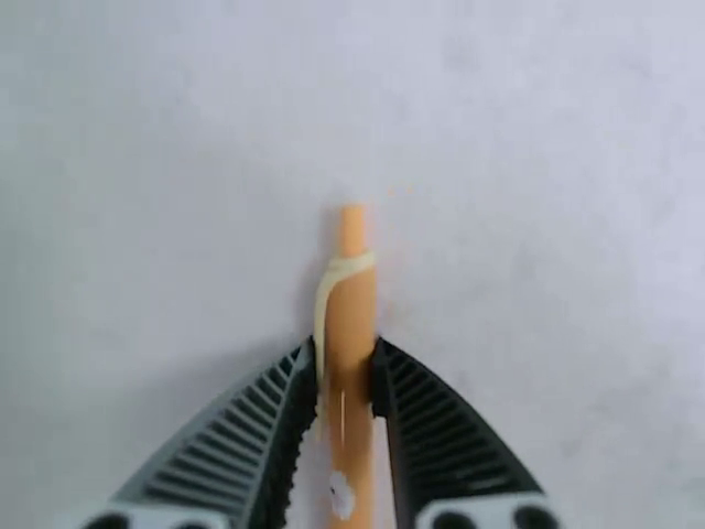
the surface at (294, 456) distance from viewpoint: 11 centimetres
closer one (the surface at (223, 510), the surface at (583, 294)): the surface at (223, 510)
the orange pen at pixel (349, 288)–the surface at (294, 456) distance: 4 centimetres
